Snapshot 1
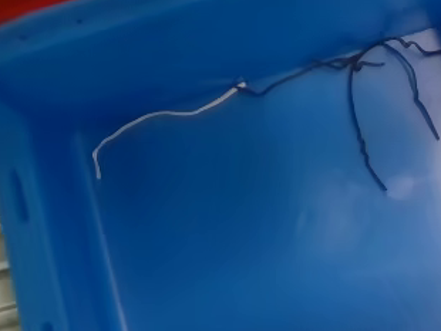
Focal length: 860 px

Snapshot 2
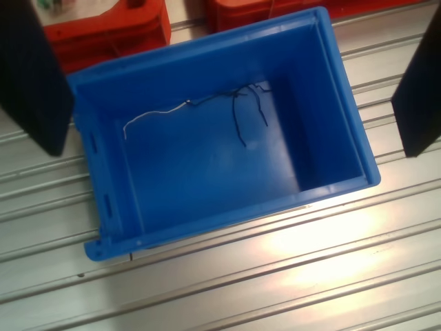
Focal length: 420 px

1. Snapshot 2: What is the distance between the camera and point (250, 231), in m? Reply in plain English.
I'd say 0.435 meters.
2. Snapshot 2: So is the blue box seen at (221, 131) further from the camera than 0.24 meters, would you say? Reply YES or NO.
YES
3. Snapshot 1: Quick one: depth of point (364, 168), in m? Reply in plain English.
It's 0.381 meters away.
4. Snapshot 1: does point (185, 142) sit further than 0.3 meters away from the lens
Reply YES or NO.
YES
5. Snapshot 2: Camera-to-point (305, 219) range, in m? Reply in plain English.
Approximately 0.437 meters.
